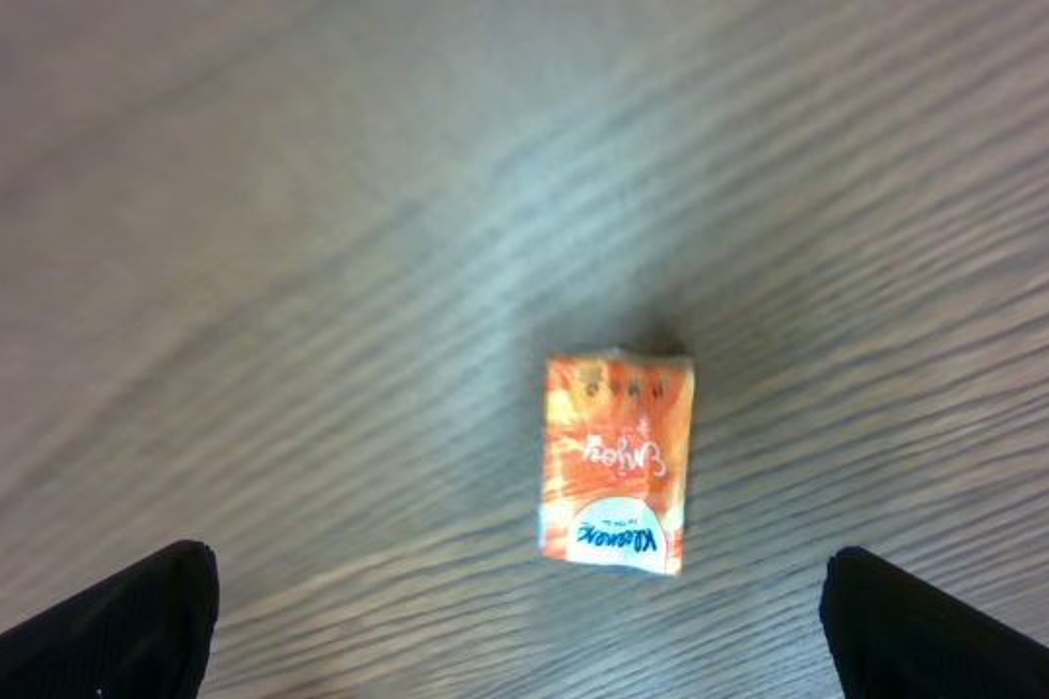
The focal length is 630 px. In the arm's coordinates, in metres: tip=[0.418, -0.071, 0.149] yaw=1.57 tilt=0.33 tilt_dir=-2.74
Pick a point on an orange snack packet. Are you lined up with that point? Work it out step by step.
Orange snack packet: at (618, 400)
Going straight down, the gripper lands at: (576, 404)
Gap right in the image ≈ 0.015 m
Gap up in the image ≈ 0.002 m
Image right, in the arm's axes = (cos(yaw), sin(yaw)) = (cos(1.57), sin(1.57)) = (0.001, 1.000)
Image up, in the arm's axes = (-sin(yaw), cos(yaw)) = (-1.000, 0.001)
Move = gap right × image right + gap up × image up = 0.015 × (0.001, 1.000) + 0.002 × (-1.000, 0.001) = (-0.002, 0.015) m
New position = tip + move = (0.418, -0.071) + (-0.002, 0.015) = (0.416, -0.056) m
Distance to move = √((-0.002)² + 0.015²) = 0.015 m
Lined up (within 0.02 m)? 0.015 < 0.02, so yes
